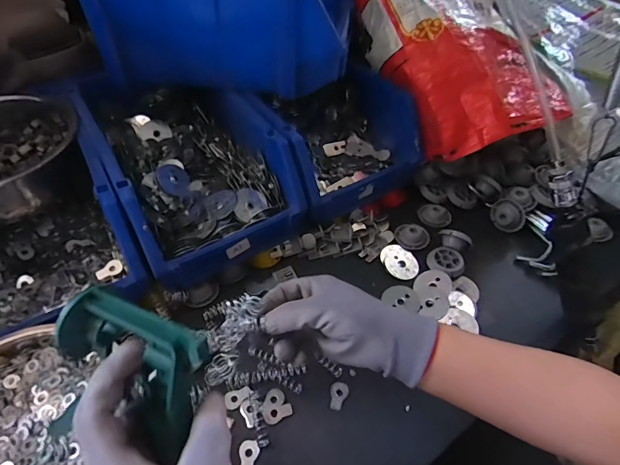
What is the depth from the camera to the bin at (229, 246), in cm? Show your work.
Opposite edges: (100, 82), (195, 284)
True span across the view ≈ 31.2 cm
Span in the image = √((195 − 100)² + (284 − 82)²) = 223 px
Focal length ≈ 400 px
Distance from the camera = focal length × true span ÷ span in the image = 400 × 31.2 ÷ 223 = 56.0 cm
